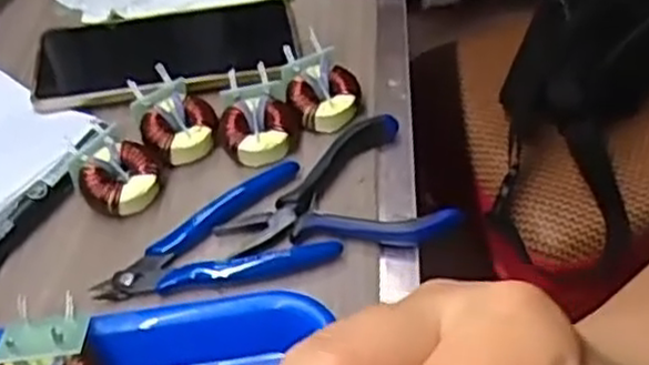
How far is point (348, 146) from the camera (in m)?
0.407
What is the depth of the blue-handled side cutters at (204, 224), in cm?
40.7
